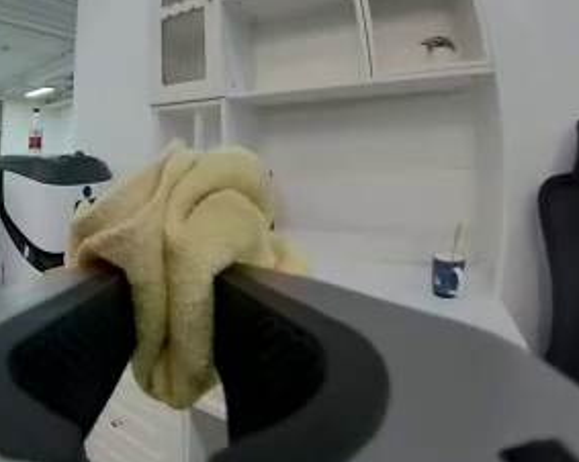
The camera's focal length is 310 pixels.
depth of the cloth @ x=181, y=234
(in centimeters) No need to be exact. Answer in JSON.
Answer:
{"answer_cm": 10}
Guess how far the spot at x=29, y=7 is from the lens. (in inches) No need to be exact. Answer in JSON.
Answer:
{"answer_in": 60}
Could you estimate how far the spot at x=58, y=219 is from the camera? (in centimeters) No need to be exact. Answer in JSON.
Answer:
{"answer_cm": 104}
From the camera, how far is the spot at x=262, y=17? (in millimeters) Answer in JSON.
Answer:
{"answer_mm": 902}
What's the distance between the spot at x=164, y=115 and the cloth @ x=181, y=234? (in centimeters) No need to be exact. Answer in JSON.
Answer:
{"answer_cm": 98}
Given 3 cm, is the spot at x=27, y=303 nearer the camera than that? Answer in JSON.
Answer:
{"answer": false}
